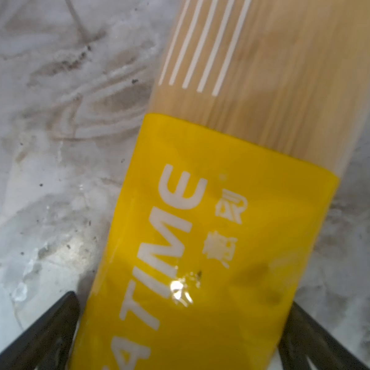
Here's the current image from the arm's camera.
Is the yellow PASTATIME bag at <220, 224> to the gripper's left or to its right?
right
